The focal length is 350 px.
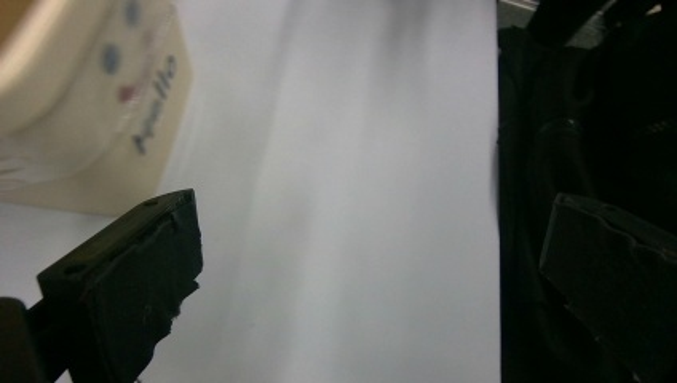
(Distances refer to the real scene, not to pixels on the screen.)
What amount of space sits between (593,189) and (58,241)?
35.8cm

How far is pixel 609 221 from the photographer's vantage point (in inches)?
2.83

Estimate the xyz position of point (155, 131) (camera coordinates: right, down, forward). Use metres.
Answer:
(-0.118, -0.039, 0.222)

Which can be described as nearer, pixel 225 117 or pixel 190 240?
pixel 190 240

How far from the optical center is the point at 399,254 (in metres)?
0.260

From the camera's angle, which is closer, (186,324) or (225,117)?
(186,324)

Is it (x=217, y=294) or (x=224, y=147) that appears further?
(x=224, y=147)

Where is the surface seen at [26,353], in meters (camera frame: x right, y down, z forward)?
(-0.045, 0.023, 0.049)

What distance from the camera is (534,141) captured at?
27.0cm

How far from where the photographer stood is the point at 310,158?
0.272 meters

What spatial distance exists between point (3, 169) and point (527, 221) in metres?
0.307

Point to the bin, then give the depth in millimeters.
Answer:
(88,96), 145 millimeters

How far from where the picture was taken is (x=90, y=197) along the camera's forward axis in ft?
0.655

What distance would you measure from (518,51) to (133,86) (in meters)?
0.329

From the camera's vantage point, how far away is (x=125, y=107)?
0.585 feet

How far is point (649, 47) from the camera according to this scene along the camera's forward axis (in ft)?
0.834

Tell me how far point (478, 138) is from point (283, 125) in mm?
168

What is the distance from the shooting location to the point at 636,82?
245 millimetres
